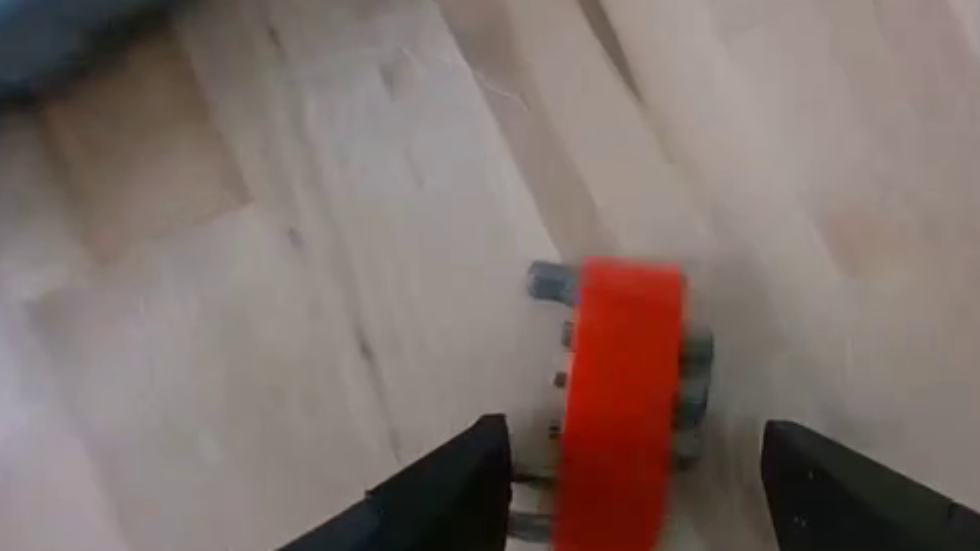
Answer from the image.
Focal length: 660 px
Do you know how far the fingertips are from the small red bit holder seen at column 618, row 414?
1.2cm.
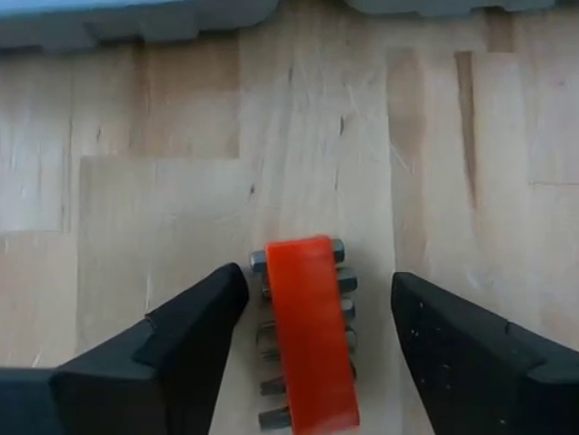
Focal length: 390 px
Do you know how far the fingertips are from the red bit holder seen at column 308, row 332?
1.9cm.
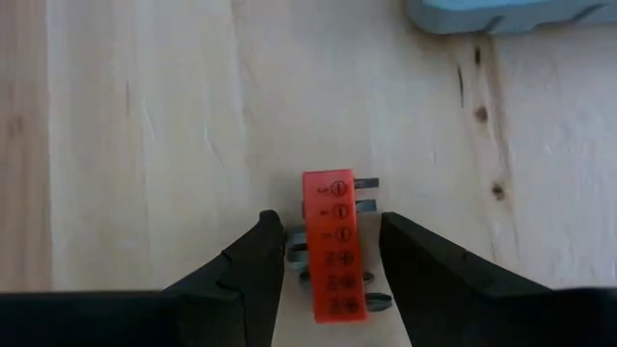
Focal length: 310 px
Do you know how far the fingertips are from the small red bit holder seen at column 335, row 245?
1.5cm.
